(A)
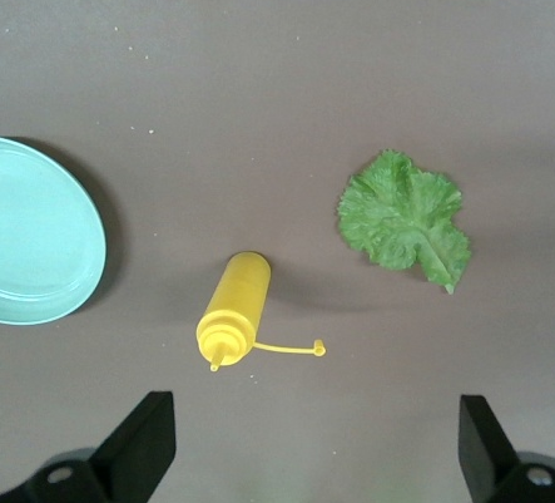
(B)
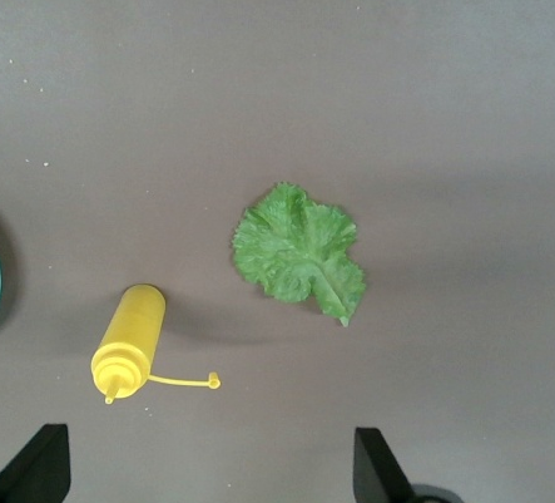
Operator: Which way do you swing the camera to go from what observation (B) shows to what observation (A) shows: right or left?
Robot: left
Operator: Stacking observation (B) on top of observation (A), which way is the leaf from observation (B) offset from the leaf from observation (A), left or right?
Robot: left
